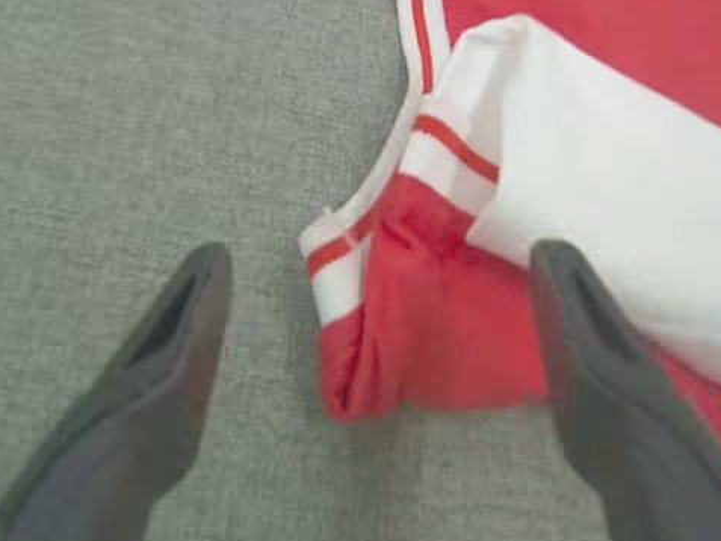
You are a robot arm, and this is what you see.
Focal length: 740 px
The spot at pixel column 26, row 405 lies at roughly 12.4 centimetres from the camera.
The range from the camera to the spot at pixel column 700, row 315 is 14.8 centimetres.
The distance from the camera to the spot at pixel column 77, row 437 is 7.6 centimetres.
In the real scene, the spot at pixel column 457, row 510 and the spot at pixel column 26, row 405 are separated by 7.8 centimetres, point to point.
